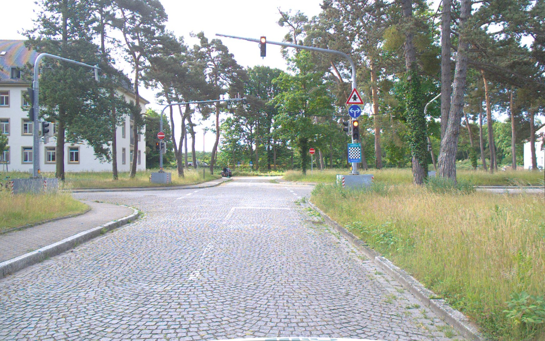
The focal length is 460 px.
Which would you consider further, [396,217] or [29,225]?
[29,225]

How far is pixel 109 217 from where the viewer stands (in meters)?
14.0

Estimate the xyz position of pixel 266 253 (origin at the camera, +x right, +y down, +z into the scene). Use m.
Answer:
(-0.20, 1.47, 8.26)

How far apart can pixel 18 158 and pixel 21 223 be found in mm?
56134

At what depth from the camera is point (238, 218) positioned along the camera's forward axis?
13582mm

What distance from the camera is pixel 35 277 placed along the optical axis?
700cm

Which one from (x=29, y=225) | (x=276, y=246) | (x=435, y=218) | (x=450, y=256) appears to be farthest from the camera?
(x=29, y=225)

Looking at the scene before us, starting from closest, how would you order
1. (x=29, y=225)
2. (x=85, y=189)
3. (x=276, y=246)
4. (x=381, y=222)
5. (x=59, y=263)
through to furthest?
(x=59, y=263) < (x=276, y=246) < (x=381, y=222) < (x=29, y=225) < (x=85, y=189)

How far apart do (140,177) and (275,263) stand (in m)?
38.7

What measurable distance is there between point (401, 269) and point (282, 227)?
16.9ft

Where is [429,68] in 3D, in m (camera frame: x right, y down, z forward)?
(8.28, -5.13, 24.83)

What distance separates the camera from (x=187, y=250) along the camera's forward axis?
8.41m

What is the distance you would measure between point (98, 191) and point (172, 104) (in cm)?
1042

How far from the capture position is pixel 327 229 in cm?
1234

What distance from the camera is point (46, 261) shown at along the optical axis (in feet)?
27.5

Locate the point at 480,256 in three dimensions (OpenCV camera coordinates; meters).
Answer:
(2.44, 1.01, 5.50)

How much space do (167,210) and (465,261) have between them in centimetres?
1338

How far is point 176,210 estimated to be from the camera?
55.3 feet

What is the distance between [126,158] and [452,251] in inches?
2508

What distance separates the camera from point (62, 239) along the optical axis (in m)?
9.74

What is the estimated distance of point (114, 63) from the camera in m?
35.2

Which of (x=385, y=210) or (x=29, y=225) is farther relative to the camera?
(x=29, y=225)

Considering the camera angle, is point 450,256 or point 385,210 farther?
point 385,210
